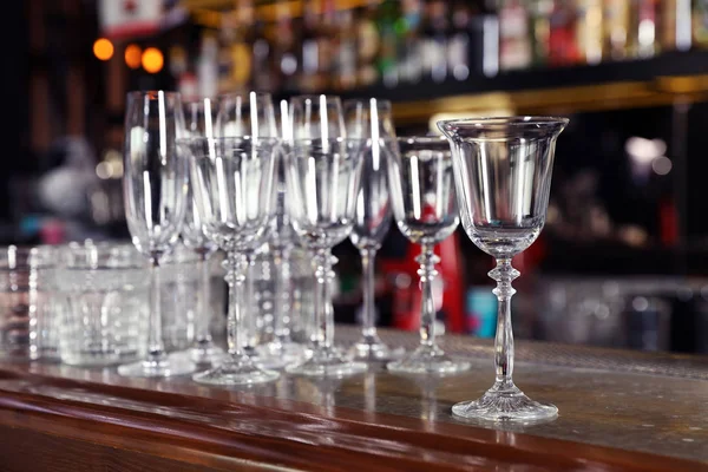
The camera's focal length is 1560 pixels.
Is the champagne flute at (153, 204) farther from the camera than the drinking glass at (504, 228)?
yes

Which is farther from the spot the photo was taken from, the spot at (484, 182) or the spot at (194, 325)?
spot at (194, 325)

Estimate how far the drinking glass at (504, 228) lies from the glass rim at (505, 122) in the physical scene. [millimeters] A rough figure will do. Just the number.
64

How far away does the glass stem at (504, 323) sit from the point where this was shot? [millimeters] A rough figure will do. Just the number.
921

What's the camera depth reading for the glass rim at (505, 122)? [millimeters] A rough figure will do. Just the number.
898

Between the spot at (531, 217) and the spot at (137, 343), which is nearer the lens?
spot at (531, 217)

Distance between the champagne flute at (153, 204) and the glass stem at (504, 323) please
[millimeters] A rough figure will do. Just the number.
304

